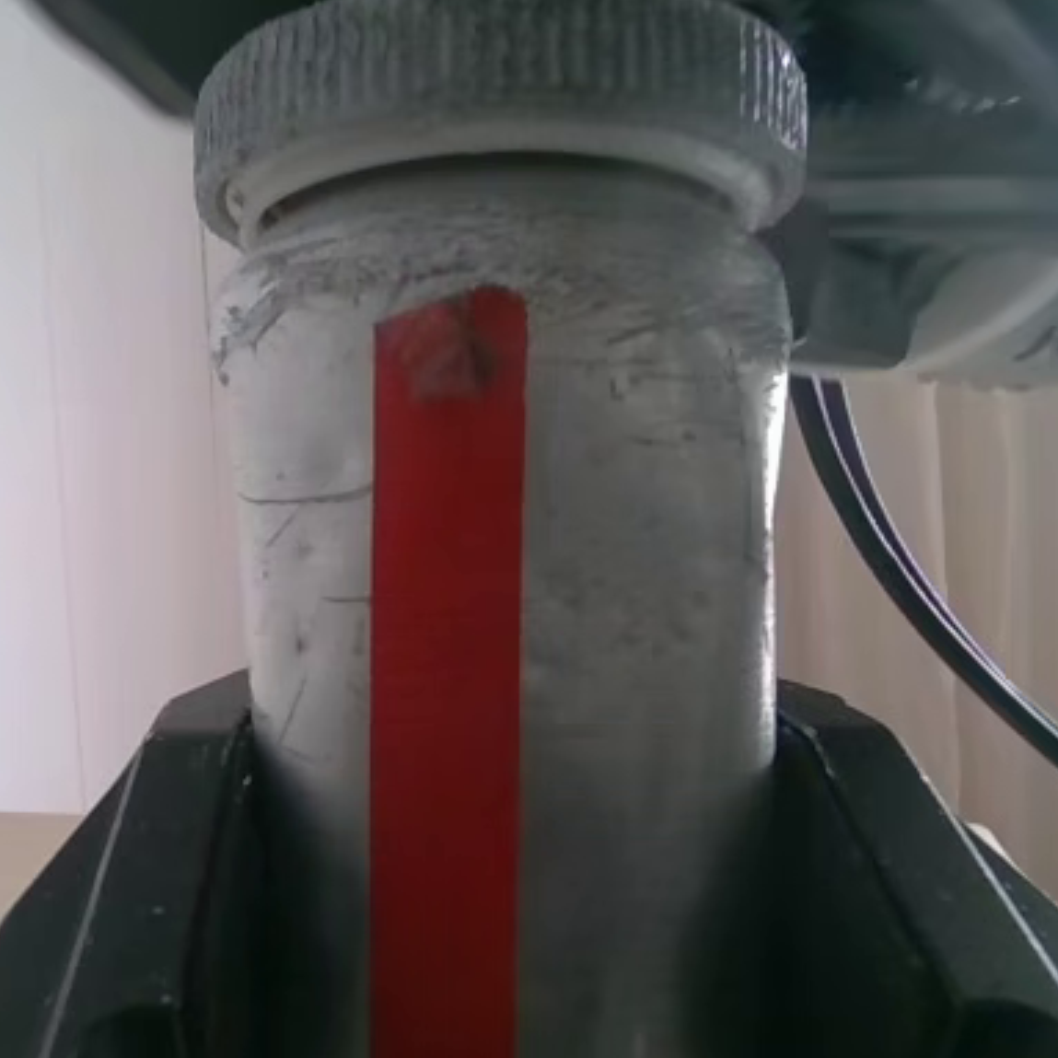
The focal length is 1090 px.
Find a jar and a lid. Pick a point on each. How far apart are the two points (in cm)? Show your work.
Jar: pixel (498, 802), depth ≈ 6.7 cm
Lid: pixel (498, 98), depth ≈ 6.1 cm
Difference across the image ≈ 4.1 cm
Depth difference = 6.7 - 6.1 = 0.6 cm
Total distance = √(difference across the image² + depth difference²) = √(4.1² + 0.6²) = 4.1 cm
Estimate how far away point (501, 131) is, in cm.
6.3
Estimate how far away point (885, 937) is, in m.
0.061
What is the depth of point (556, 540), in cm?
6.6
